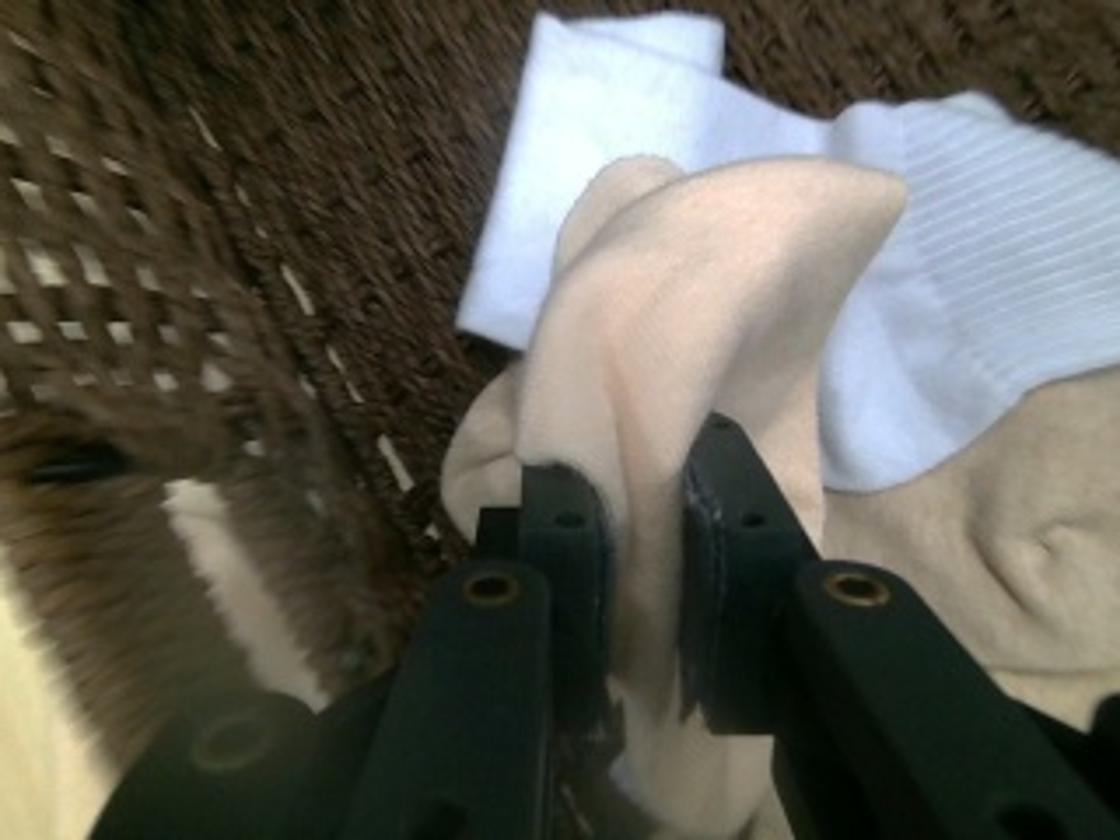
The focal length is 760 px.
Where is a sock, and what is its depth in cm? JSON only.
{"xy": [715, 257], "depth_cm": 10.0}
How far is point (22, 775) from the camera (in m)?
0.209
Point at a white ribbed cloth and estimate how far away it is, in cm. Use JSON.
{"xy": [1062, 267], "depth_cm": 15.8}
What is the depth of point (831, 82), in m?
0.190
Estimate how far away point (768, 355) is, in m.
0.119
